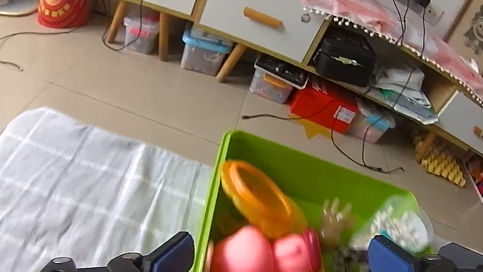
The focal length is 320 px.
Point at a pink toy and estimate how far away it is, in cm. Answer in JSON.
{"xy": [297, 252], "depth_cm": 25.4}
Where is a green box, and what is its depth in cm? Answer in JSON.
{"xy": [309, 180], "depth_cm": 38.8}
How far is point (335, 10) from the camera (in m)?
0.881
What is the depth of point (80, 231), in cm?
25.5
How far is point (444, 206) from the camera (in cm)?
117.9
